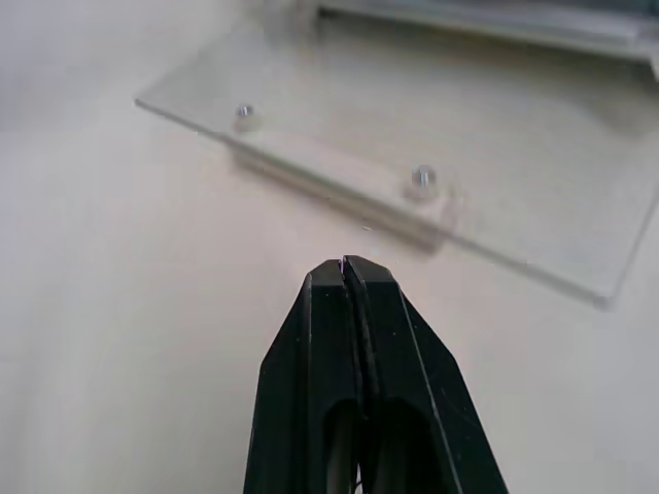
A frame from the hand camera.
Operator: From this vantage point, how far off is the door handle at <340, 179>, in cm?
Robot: ~17.9 cm
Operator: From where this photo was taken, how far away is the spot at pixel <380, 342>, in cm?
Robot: ~6.3 cm
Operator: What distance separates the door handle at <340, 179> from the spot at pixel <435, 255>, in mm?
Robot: ~54 mm
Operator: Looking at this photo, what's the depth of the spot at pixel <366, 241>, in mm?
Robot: ~167 mm
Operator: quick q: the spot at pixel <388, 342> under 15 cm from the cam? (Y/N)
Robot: Y
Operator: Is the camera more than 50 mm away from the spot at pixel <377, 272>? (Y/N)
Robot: Y
